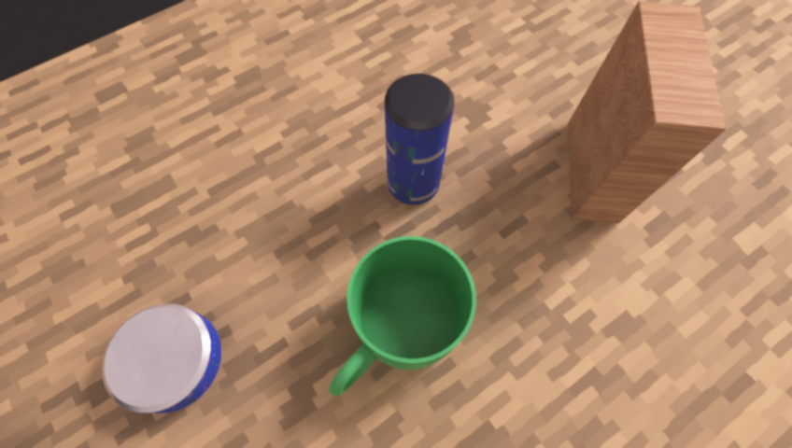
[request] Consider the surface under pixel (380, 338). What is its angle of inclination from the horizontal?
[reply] 0°
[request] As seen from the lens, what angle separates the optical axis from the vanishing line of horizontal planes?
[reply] 67°
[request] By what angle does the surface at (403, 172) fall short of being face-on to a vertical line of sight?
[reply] 90°
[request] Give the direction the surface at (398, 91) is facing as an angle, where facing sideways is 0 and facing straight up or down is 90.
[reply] 90°
